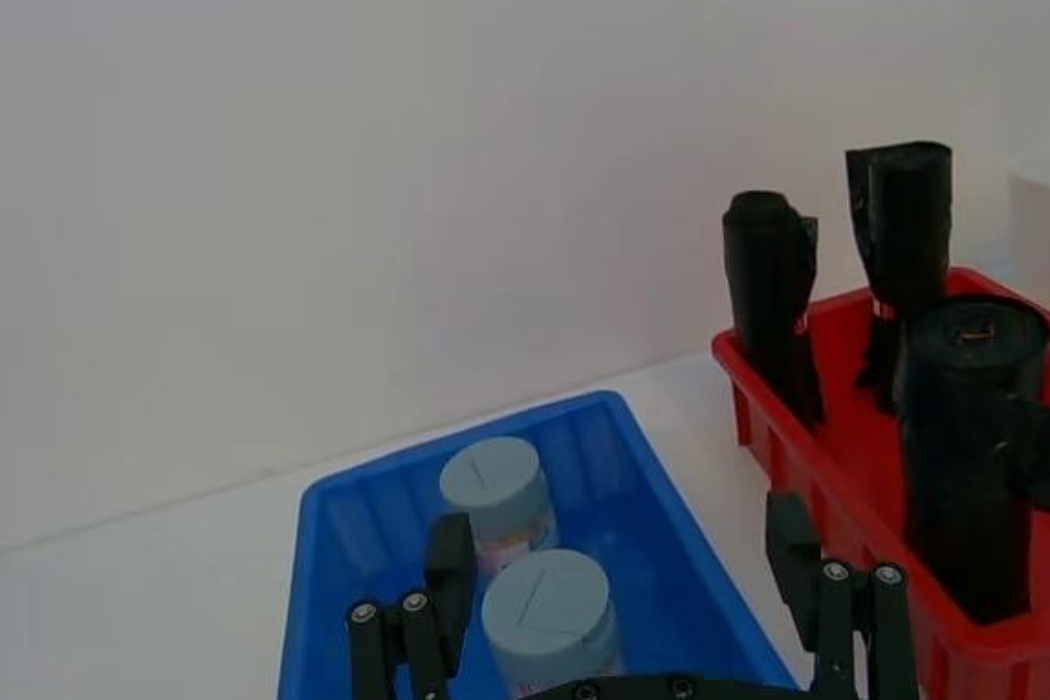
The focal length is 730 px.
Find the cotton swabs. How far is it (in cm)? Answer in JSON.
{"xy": [546, 614], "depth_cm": 26.5}
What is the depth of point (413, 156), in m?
0.449
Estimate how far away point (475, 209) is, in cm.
47.2
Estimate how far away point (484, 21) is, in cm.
43.1
